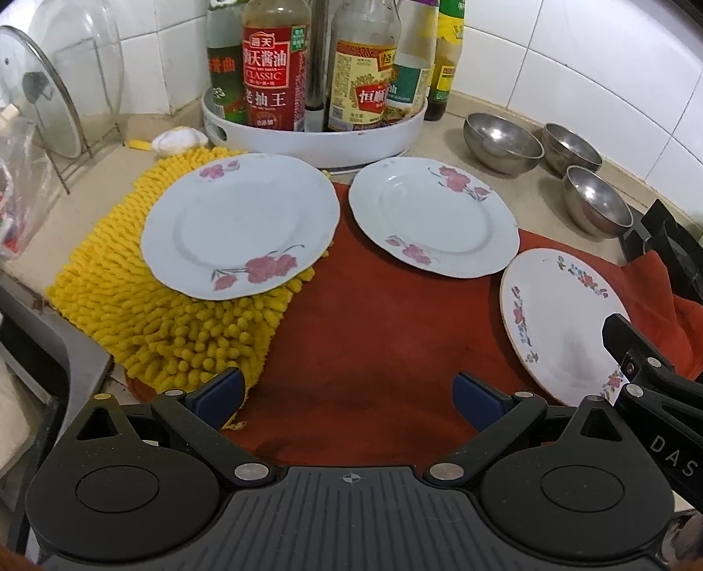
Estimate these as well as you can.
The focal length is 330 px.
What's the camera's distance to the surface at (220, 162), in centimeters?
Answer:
30.8
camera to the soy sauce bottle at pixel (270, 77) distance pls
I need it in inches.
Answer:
10.0
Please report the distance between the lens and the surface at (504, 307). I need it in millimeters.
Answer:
252
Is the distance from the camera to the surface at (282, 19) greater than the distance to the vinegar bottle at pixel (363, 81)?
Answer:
No
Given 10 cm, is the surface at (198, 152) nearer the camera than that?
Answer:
No
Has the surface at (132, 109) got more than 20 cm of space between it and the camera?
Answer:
Yes
